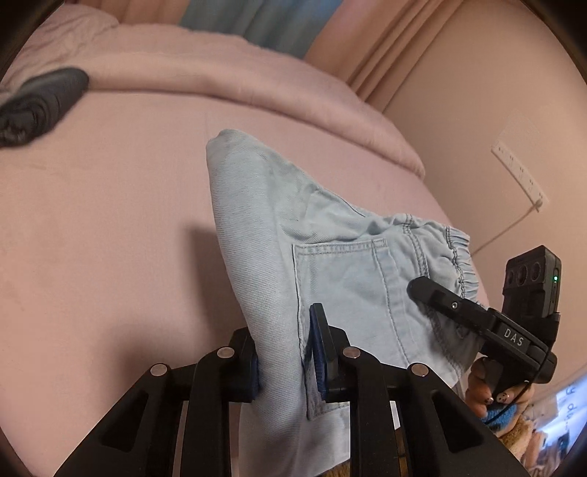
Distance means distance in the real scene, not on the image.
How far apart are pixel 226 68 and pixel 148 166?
37.9cm

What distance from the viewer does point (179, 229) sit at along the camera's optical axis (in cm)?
20.9

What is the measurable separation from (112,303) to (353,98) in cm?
106.7

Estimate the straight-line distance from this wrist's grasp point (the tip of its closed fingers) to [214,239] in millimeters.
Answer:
132

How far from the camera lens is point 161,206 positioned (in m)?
0.21

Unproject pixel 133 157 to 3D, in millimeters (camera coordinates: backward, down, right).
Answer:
(-226, -118, -208)

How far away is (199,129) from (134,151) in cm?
13.3

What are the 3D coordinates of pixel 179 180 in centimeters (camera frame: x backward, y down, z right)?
(-24.5, -8.3, -13.8)

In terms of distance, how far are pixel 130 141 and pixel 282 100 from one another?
1.288 feet

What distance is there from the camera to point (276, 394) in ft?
0.27

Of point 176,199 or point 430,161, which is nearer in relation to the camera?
point 176,199

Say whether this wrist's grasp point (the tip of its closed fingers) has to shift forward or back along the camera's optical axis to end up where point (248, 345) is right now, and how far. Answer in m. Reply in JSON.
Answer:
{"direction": "back", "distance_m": 0.044}

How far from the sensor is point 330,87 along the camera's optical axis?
0.81 m

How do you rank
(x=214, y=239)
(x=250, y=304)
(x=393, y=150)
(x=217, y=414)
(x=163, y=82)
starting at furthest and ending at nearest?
1. (x=393, y=150)
2. (x=163, y=82)
3. (x=214, y=239)
4. (x=250, y=304)
5. (x=217, y=414)

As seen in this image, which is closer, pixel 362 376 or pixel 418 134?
pixel 362 376

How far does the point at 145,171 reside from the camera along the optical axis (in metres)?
0.23

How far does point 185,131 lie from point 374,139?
1.790 ft

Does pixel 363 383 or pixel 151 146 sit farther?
pixel 151 146

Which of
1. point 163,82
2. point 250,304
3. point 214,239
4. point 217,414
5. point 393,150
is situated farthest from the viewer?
point 393,150

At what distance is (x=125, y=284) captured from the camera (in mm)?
151

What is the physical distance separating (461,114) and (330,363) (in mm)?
1256

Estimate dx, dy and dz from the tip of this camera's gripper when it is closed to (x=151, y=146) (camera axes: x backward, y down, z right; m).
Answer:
(-0.122, -0.178, -0.199)

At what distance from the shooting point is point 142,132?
0.26 m

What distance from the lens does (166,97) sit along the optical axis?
35.2 centimetres

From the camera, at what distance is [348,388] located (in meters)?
0.07

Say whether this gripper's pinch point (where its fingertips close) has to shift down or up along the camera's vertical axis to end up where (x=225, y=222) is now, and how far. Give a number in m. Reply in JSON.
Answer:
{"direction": "up", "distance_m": 0.047}

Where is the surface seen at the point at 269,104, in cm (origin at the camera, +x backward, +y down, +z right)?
(-47.5, -35.4, -5.6)
